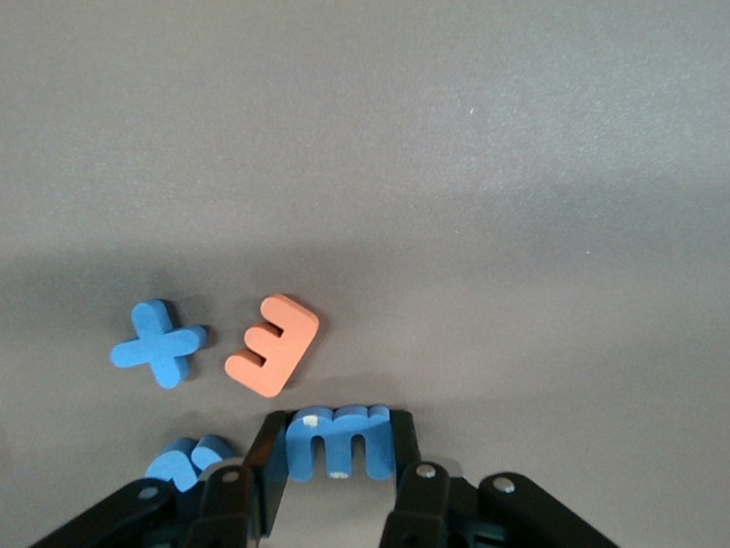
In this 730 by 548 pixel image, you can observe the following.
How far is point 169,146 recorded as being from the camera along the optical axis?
144mm

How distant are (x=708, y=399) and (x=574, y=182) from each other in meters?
0.093

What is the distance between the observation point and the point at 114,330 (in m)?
0.152

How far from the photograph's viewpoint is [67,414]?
15.6cm

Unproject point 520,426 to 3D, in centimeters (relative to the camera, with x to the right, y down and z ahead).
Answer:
(5.5, 5.4, 15.7)

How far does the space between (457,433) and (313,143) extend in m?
0.112

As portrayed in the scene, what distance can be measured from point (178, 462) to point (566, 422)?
0.137 m

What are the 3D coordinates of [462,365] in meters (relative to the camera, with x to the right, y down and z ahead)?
(0.033, 0.031, 0.154)

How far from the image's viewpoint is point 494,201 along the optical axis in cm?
14.6

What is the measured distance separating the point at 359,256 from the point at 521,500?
85 mm

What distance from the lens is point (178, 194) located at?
0.146 metres

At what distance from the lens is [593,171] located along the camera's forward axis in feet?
0.477

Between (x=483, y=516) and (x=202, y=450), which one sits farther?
(x=202, y=450)

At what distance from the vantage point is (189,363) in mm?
154

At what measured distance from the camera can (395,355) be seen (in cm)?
15.4

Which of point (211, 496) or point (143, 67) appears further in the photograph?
point (143, 67)

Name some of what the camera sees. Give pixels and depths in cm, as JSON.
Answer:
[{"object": "blue plus", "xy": [160, 344], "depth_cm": 14.4}]
